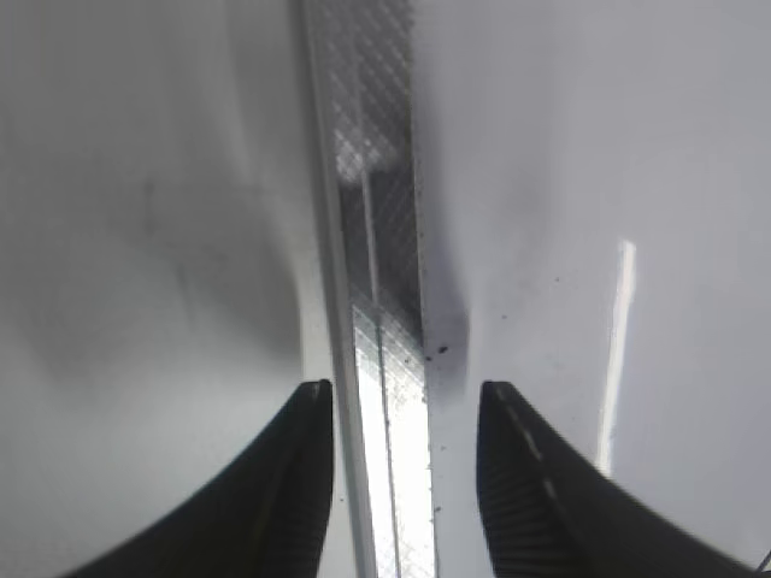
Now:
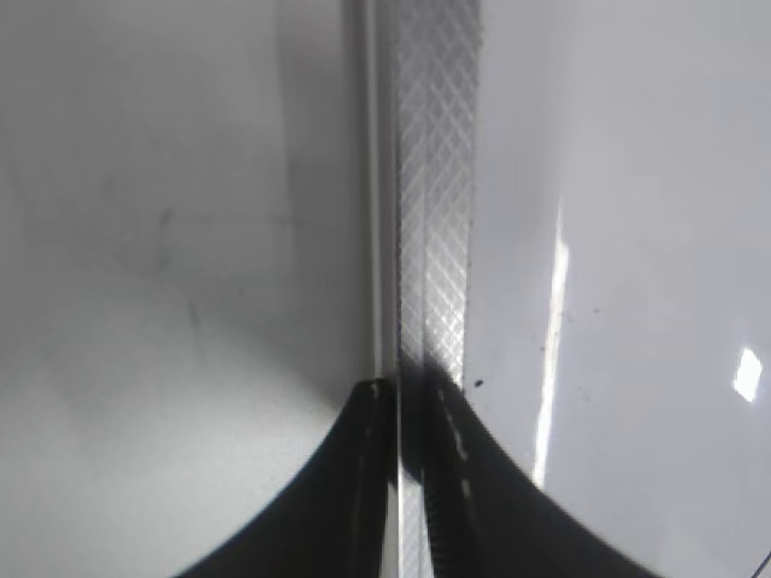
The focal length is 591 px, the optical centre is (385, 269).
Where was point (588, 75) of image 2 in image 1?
[570, 55]
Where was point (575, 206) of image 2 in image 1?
[564, 182]
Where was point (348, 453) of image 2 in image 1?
on the gripper
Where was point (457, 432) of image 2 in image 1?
on the gripper
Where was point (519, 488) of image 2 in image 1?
on the gripper
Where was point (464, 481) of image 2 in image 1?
on the gripper
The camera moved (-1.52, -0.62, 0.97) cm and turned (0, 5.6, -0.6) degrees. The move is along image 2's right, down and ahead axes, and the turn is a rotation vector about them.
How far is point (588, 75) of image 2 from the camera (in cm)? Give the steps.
Match in image 1: (570, 55)
Lens distortion: small
Corrected for the turn = (570, 55) rotated by (0, -5.6, 0.6) degrees = (510, 62)
Shift in x = 510 - 588 = -78 px
Pixels from centre = 510 - 385 = 125 px
Depth = (focal length * move right - pixels from centre * move ahead) / shift = (591 * (-1.52) - 125 * 0.97) / (-78) = (-898.32 - 121.25) / (-78) = -1019.57 / (-78) = 13.1 cm
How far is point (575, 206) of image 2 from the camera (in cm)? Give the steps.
Match in image 1: (564, 182)
Lens distortion: small
Corrected for the turn = (564, 182) rotated by (0, -5.6, 0.6) degrees = (503, 186)
Shift in x = 503 - 575 = -72 px
Pixels from centre = 503 - 385 = 118 px
Depth = (focal length * move right - pixels from centre * move ahead) / shift = (591 * (-1.52) - 118 * 0.97) / (-72) = (-898.32 - 114.46) / (-72) = -1012.78 / (-72) = 14.1 cm
